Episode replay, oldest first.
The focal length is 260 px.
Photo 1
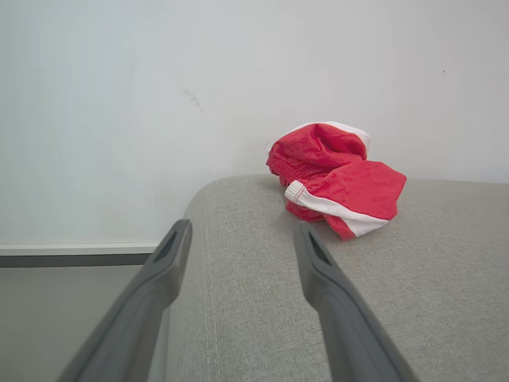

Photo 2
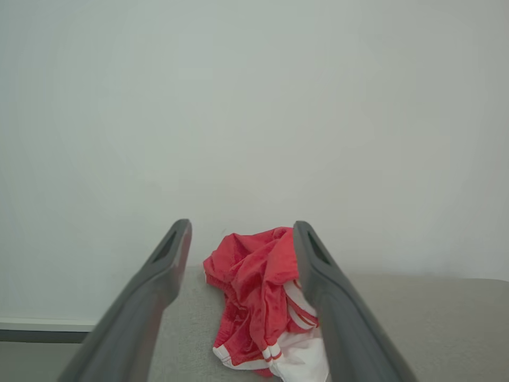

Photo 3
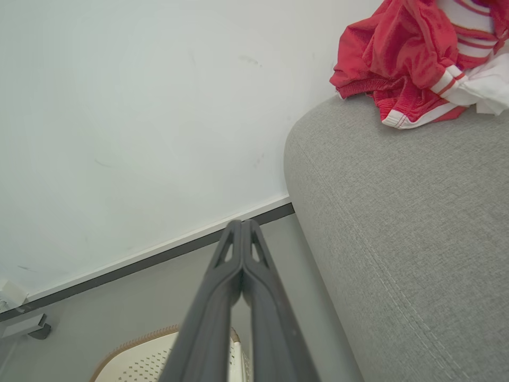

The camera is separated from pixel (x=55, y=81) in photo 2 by 446 millimetres.
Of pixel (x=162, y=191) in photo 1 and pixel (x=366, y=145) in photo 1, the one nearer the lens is pixel (x=366, y=145) in photo 1.
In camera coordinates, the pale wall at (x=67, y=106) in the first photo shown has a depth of 468 millimetres.
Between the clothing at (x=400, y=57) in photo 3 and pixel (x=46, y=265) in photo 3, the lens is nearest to the clothing at (x=400, y=57) in photo 3.
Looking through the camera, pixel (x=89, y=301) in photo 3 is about 812 millimetres away.
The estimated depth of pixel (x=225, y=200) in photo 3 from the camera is 741 millimetres.
